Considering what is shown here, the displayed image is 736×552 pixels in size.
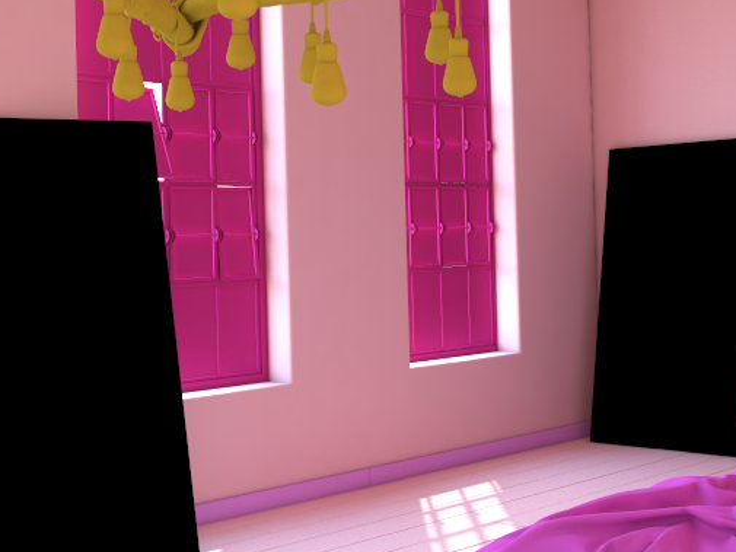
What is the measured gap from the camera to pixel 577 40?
395 inches

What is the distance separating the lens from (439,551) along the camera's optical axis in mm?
6514

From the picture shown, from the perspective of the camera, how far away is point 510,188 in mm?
9454

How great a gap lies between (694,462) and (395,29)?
11.5ft

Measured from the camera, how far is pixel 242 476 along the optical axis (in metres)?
7.44

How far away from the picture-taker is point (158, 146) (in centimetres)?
720

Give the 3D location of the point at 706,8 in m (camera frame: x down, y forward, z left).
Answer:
(-1.95, 9.51, -2.45)

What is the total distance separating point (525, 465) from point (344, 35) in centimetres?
314

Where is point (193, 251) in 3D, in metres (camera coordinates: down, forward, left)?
(-0.14, 7.43, 1.01)

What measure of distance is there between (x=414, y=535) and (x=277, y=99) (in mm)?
2682

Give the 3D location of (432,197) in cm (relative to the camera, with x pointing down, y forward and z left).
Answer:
(-55, 906, -44)

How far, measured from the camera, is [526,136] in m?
9.53

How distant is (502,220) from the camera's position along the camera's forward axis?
9.52m

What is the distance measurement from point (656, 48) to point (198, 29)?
5843mm

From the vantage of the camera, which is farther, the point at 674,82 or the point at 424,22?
the point at 674,82

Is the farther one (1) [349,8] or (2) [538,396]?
(2) [538,396]

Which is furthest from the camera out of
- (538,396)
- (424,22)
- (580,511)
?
(538,396)

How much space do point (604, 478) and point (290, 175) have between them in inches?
110

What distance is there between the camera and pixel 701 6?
953cm

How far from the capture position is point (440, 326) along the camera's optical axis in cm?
914

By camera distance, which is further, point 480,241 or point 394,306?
point 480,241

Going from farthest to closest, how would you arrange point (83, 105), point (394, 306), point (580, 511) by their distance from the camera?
1. point (394, 306)
2. point (83, 105)
3. point (580, 511)

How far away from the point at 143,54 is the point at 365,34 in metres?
1.66
